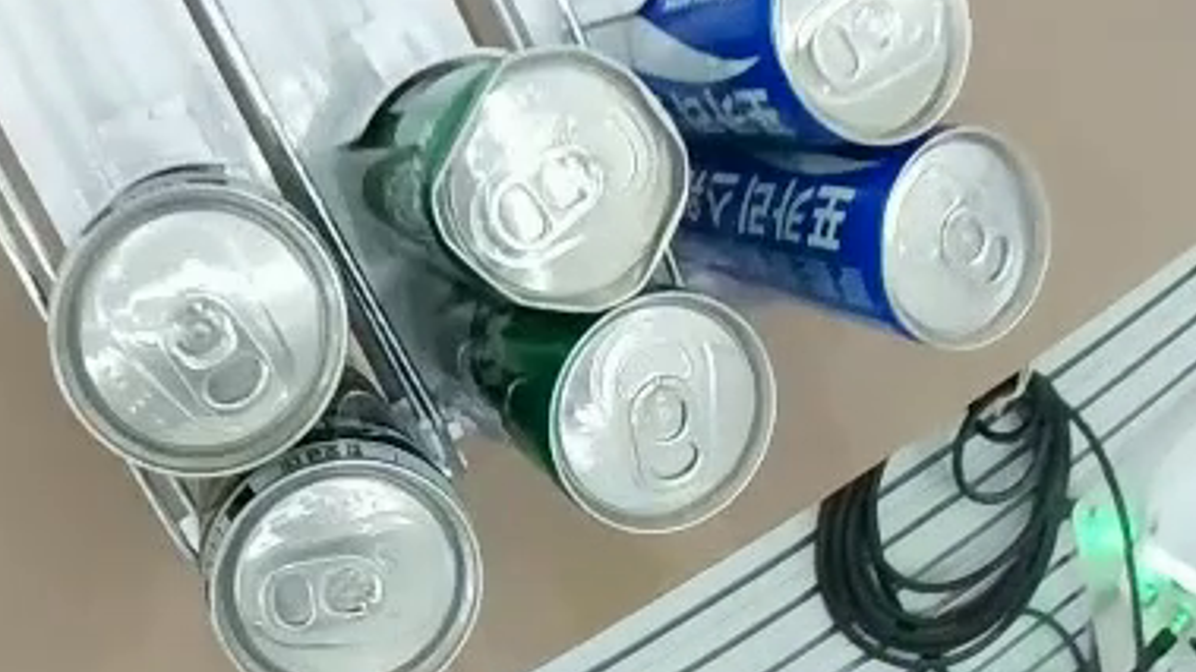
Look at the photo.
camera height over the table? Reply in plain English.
The camera is 13.8 inches above the table.
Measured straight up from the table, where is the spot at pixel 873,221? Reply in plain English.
Measured up from the table, the spot at pixel 873,221 is at 5.4 inches.
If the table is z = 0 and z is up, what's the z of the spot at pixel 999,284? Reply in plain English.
Measured up from the table, the spot at pixel 999,284 is at 5.5 inches.
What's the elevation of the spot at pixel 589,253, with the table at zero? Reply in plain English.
Relative to the table, the height of the spot at pixel 589,253 is 5.7 inches.
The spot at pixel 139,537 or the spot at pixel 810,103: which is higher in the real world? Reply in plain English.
Of the spot at pixel 139,537 and the spot at pixel 810,103, the spot at pixel 810,103 is higher.
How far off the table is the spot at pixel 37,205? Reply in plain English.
Relative to the table, the height of the spot at pixel 37,205 is 0.0 inches.
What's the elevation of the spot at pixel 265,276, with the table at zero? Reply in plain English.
Measured up from the table, the spot at pixel 265,276 is at 5.8 inches.
